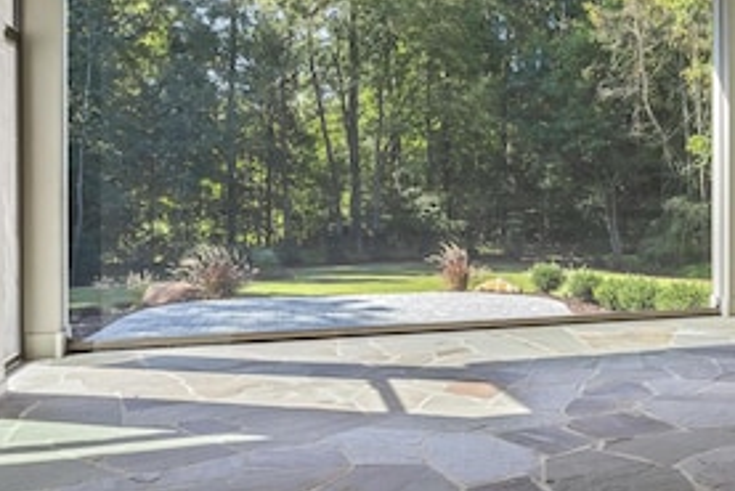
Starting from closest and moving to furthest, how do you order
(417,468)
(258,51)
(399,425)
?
(417,468)
(399,425)
(258,51)

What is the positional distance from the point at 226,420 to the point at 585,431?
173 centimetres

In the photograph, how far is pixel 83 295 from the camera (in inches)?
257

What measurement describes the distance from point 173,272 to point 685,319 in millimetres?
4159

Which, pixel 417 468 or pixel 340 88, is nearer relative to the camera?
pixel 417 468

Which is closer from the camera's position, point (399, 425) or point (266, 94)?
point (399, 425)

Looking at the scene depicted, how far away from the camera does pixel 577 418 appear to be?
13.5 ft

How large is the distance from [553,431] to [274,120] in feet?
12.7

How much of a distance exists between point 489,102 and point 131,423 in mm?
4154

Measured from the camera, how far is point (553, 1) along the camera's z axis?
7.29m

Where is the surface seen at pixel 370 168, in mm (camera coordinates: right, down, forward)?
(50, -647, 7158)

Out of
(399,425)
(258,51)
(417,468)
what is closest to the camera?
(417,468)

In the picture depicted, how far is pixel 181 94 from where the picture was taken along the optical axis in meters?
6.67

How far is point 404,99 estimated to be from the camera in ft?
23.6

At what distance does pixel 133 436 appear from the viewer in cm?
422

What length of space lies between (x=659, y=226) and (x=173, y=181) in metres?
4.15

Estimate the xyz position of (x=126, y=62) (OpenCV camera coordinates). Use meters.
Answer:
(-1.68, -1.34, 6.52)

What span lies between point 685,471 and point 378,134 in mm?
4477

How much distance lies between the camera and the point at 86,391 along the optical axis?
17.2ft

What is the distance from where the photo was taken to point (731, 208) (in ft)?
23.2

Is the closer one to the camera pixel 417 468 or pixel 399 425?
pixel 417 468

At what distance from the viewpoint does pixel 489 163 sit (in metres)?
7.37

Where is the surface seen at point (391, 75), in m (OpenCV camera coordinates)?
(0.22, -1.43, 7.14)
